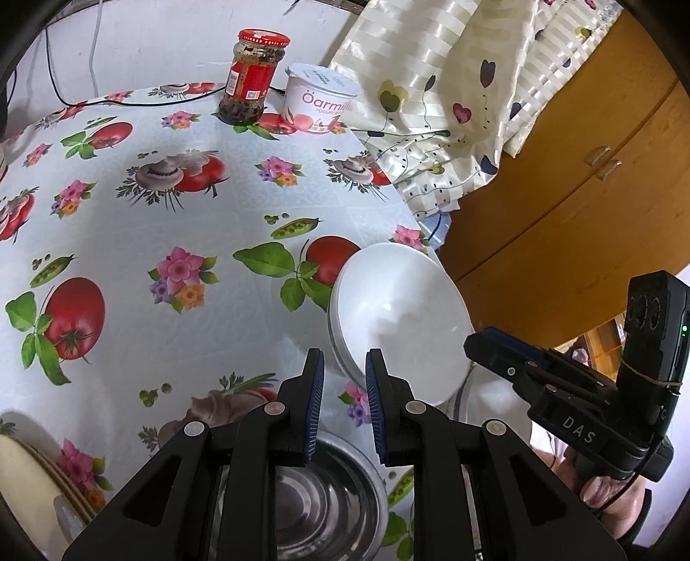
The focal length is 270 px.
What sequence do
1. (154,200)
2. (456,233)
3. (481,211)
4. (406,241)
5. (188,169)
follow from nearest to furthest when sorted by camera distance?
(154,200) < (188,169) < (406,241) < (481,211) < (456,233)

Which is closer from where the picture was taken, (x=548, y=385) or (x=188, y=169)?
(x=548, y=385)

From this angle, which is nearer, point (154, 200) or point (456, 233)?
point (154, 200)

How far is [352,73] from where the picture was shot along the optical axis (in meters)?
0.41

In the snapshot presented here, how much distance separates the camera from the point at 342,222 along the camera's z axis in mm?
279

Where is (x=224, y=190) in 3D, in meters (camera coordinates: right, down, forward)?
(-0.118, -0.098, 0.232)

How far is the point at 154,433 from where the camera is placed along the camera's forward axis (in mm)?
122

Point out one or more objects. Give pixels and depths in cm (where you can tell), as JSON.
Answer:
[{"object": "flowered tablecloth", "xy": [151, 225], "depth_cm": 18.3}, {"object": "wooden cabinet", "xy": [582, 194]}, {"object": "yogurt tub", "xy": [319, 99], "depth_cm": 29.1}, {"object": "steel bowl", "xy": [319, 496], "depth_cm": 14.8}, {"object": "red-lidded jar", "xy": [252, 78], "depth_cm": 23.2}, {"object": "patterned curtain", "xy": [453, 108], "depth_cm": 46.3}]

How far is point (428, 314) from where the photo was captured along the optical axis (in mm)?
179

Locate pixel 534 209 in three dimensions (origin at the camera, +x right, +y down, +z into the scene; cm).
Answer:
(62.2, -26.1, 67.4)

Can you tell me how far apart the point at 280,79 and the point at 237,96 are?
0.840ft

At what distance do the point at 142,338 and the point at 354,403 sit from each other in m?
0.17

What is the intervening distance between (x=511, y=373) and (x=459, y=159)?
1.662 feet

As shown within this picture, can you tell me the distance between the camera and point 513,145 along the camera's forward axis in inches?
25.54

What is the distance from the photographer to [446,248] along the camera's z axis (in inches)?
39.76

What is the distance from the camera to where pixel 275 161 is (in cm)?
28.4

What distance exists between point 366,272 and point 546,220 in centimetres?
82.5

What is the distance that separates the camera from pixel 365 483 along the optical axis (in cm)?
13.6
